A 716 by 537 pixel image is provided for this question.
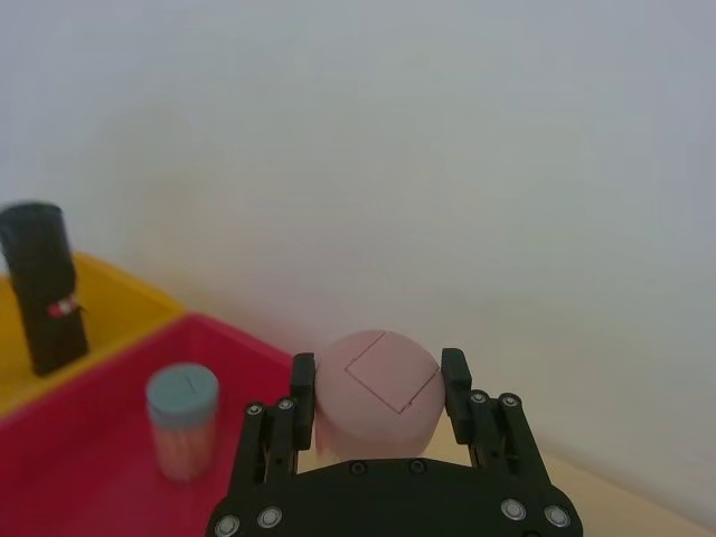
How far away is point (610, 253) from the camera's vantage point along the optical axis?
0.953 feet

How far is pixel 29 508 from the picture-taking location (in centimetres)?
30.9

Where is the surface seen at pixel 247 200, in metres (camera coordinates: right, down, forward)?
(-0.105, -0.064, 0.422)

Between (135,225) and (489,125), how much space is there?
419 millimetres

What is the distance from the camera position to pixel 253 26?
0.353 m

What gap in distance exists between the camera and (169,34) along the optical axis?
39.6cm

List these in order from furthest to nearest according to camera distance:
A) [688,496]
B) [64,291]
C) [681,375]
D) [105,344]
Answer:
[105,344]
[64,291]
[688,496]
[681,375]

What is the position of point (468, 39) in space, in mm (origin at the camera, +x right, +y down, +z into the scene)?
(71, -148, 285)

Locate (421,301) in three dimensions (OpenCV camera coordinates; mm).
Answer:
(53, 28, 371)

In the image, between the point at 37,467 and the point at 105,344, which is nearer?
the point at 37,467

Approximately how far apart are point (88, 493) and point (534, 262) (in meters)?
0.369

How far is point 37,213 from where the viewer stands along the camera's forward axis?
0.352m

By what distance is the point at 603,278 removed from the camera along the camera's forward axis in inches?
11.73

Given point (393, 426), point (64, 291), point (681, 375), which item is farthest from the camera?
point (64, 291)

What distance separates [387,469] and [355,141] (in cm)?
28.0

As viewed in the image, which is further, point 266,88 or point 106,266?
point 106,266

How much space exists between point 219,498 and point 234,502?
276mm

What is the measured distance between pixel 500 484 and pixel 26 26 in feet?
2.118

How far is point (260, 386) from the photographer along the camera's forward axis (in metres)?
0.403

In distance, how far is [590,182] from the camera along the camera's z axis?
0.281 meters

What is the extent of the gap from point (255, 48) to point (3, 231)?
244mm

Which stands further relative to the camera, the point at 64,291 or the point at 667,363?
the point at 64,291

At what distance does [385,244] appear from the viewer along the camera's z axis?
36.8cm
